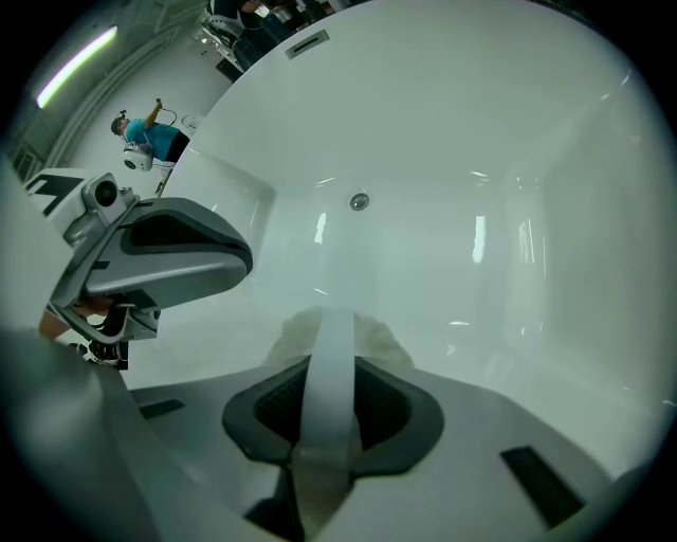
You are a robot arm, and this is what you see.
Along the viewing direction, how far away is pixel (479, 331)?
I'd say 28.3 centimeters.
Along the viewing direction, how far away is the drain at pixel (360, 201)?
I'd say 47.4 centimeters.
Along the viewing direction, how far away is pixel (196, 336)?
I'd say 49.5 centimeters.
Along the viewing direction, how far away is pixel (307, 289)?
I'd say 50.6 centimeters.
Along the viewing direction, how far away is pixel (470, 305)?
I'd say 30.3 centimeters.
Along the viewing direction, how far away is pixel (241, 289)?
I'd say 62.5 centimeters.
